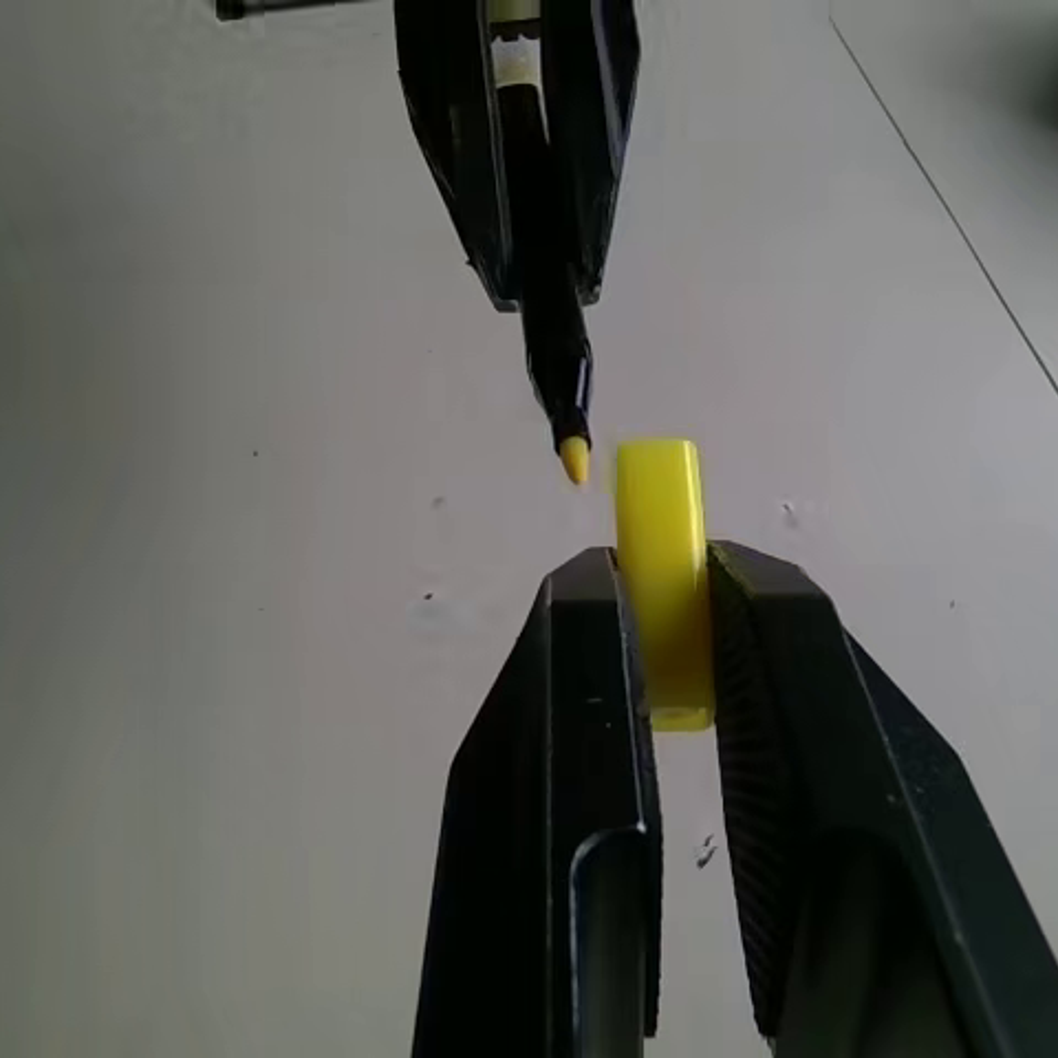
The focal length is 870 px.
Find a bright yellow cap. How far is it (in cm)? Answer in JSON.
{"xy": [662, 549], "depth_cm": 9.5}
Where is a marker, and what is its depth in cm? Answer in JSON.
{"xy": [554, 329], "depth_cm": 11.7}
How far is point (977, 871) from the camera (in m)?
0.059
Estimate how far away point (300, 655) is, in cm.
21.5
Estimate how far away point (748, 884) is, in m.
0.072
